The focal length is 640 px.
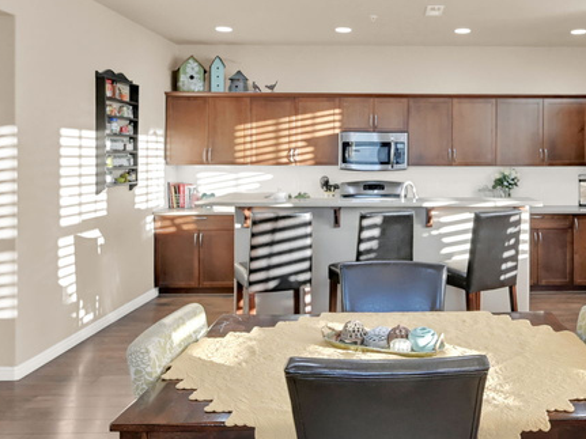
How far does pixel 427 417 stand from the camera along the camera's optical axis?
141cm

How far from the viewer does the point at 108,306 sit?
5663 mm

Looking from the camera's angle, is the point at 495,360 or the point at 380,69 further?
the point at 380,69

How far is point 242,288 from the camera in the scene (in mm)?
4645

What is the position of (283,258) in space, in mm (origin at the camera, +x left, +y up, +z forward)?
(37, -249, 4256)

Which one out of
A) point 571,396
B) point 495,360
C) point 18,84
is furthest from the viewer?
point 18,84

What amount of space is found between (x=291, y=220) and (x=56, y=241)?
5.52 feet

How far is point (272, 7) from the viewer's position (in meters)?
5.17

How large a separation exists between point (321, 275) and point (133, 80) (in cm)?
264

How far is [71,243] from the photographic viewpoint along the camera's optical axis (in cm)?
497

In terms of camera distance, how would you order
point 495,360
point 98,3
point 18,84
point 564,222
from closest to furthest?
point 495,360
point 18,84
point 98,3
point 564,222

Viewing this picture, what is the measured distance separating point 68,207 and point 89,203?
32 cm

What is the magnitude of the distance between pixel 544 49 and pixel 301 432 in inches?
245

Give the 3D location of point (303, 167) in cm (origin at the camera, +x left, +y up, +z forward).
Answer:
(-15, 58, 700)

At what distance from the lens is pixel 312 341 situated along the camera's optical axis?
227cm

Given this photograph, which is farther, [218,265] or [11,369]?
[218,265]

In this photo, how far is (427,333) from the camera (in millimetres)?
2075

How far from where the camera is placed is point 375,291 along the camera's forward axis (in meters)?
2.80

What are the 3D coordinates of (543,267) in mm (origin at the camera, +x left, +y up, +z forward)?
(-2599, -497, 6289)

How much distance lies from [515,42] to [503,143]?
107cm

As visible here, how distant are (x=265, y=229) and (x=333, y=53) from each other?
10.9ft

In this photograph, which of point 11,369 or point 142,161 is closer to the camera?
point 11,369

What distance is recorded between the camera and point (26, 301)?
175 inches
